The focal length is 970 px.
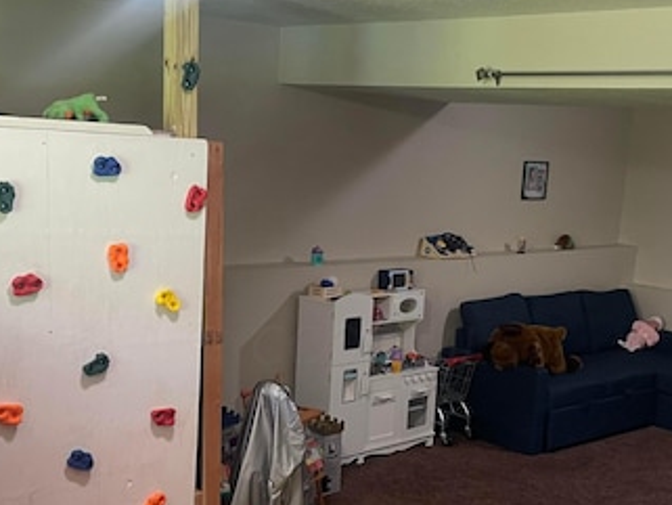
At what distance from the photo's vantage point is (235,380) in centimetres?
547

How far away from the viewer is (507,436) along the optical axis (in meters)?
6.11

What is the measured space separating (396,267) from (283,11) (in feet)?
6.40

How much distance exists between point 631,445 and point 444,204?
6.71 feet

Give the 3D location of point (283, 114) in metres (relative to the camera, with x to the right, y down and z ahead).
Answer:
(-0.29, -0.78, 5.66)

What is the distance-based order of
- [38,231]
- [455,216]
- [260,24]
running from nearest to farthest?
[38,231]
[260,24]
[455,216]

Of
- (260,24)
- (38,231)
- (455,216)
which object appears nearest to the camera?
(38,231)

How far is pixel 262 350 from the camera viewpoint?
557 cm

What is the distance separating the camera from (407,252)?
6478mm

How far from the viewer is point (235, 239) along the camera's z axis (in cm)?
552

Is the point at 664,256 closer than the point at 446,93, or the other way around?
the point at 446,93

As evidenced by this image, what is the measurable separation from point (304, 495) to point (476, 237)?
3.01m

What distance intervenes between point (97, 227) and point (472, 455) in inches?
132

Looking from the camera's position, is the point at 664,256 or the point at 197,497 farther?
the point at 664,256

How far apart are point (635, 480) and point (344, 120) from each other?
9.08 feet

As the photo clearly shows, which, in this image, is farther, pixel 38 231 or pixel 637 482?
pixel 637 482

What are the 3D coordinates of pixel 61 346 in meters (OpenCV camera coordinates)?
(-0.92, 0.32, 3.33)

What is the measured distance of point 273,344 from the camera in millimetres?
5611

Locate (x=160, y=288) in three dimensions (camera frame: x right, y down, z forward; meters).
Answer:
(-0.63, 0.13, 3.54)

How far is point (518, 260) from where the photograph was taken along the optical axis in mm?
7060

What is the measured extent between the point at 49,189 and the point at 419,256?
357cm

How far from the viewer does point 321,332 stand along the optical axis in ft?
18.2

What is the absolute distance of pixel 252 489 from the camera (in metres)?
4.26
